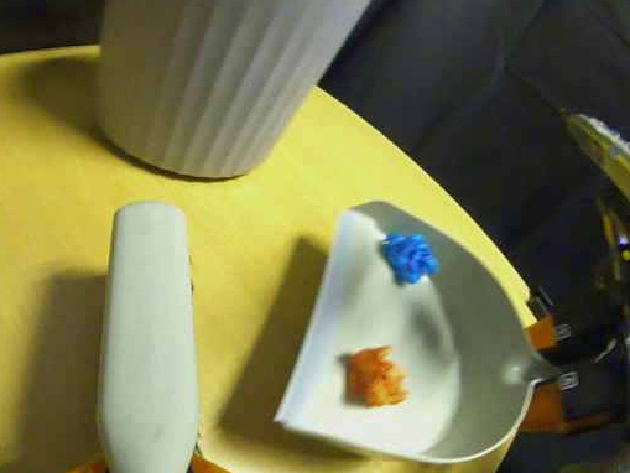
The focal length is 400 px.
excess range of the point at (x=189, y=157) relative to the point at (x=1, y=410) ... 0.166 meters
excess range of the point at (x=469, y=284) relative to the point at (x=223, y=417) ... 0.143 meters
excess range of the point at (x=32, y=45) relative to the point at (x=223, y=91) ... 0.081 meters
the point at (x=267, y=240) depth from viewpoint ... 0.321 meters
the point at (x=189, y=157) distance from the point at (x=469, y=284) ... 0.272 meters
